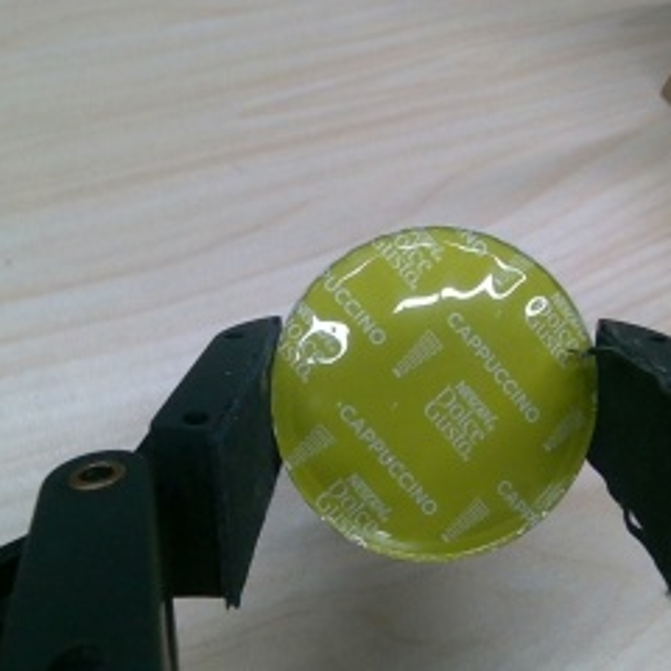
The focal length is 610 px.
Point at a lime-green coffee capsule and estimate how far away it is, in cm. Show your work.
Position in the image: (434, 370)
Endpoints: (433, 227), (433, 560)
Size in the image = 560 - 227 = 333 px
True size ≈ 4.7 cm
Depth = focal length * true size / size in the image = 610 * 4.7 / 333 = 8.6 cm
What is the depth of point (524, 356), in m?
0.086
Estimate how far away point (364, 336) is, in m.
0.084
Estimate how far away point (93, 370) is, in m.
0.165
